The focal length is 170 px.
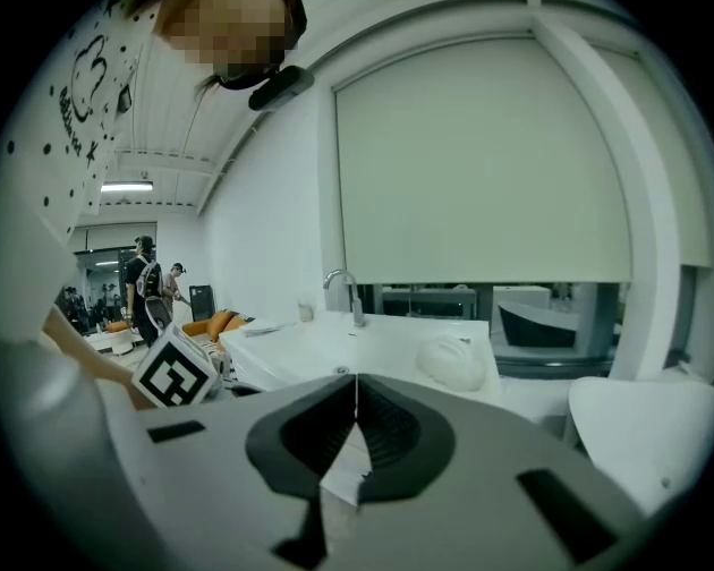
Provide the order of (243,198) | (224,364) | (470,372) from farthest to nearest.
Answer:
(243,198) > (224,364) > (470,372)

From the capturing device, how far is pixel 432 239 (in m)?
0.746

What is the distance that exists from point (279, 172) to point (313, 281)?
0.882 meters

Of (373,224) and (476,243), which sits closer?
(476,243)

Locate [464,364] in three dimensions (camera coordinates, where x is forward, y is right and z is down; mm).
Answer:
(304, 224, 165)

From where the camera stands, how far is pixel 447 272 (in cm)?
72.7

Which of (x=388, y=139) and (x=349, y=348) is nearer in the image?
(x=349, y=348)

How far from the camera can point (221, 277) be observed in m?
2.083

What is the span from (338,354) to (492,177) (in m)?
1.013

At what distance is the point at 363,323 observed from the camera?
71.2 centimetres

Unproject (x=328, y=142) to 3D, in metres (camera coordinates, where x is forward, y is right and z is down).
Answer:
(0.914, -0.191, -0.938)

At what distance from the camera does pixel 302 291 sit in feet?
3.413

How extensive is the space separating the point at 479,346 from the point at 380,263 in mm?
620

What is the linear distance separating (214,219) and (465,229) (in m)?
3.232

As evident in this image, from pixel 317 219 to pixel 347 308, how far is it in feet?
1.889

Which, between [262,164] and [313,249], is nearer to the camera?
[313,249]

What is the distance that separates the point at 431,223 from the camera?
2.419 feet

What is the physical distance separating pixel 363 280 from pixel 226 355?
40.22 inches

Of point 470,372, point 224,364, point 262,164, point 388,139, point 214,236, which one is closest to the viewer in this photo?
point 470,372

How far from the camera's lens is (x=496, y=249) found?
1.942 ft

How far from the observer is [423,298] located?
1.347m

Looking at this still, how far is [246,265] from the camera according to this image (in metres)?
1.498

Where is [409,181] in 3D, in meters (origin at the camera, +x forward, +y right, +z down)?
(0.760, 0.264, -0.523)
